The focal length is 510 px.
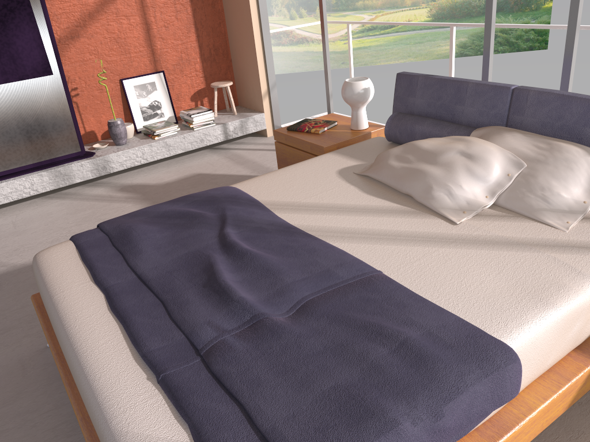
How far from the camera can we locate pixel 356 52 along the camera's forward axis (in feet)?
69.8

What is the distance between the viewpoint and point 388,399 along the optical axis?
1.32m

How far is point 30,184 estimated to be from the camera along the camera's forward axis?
441 cm

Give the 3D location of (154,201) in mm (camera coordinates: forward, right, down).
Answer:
(4298, -1185, -167)

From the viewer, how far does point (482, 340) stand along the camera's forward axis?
1.51 meters

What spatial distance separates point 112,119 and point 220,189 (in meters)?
2.62

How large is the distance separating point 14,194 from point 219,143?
2.11 metres

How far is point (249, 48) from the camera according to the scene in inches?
209

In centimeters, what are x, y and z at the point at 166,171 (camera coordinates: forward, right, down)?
(494, -124, -48)

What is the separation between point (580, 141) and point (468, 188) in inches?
23.7

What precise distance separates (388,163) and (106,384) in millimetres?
1709

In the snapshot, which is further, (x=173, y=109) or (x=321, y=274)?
(x=173, y=109)

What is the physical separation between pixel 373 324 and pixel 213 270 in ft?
2.19

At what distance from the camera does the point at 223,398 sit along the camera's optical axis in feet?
4.61

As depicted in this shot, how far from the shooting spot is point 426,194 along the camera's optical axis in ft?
7.73

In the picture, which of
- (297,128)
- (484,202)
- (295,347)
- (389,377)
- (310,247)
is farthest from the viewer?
(297,128)

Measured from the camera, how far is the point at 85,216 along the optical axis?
415cm

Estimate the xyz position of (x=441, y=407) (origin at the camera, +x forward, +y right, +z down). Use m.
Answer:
(1.32, 0.38, 0.48)

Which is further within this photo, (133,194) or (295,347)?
(133,194)

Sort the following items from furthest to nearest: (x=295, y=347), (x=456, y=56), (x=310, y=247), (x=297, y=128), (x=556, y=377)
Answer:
(x=456, y=56) → (x=297, y=128) → (x=310, y=247) → (x=556, y=377) → (x=295, y=347)

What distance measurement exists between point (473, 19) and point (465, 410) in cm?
2184

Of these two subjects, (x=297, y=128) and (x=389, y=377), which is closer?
(x=389, y=377)

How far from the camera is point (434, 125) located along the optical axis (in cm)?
289
